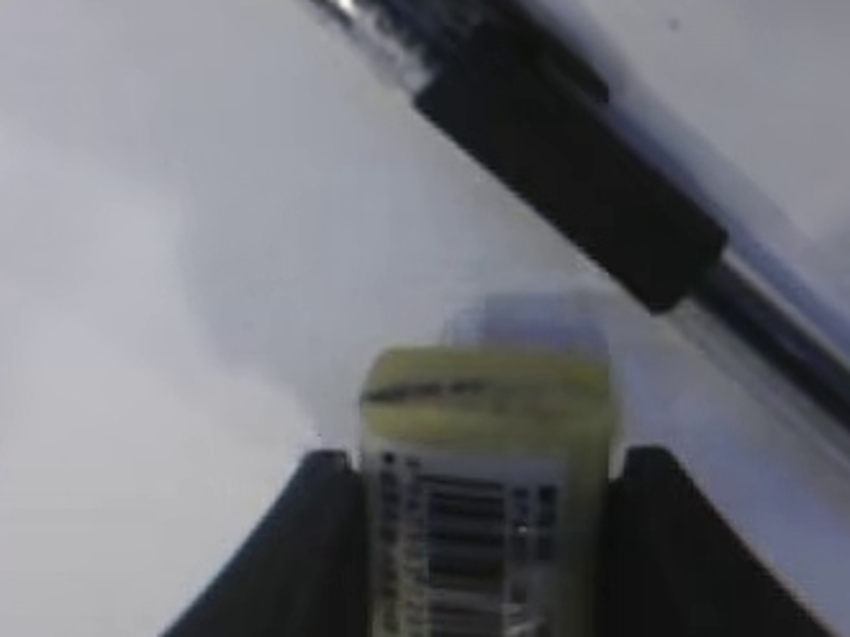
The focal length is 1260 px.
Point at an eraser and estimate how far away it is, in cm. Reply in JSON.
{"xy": [481, 561], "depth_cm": 10.7}
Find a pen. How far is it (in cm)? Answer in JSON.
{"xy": [692, 276], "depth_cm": 11.5}
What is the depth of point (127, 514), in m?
0.14
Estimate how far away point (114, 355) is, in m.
0.14
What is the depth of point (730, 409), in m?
0.13
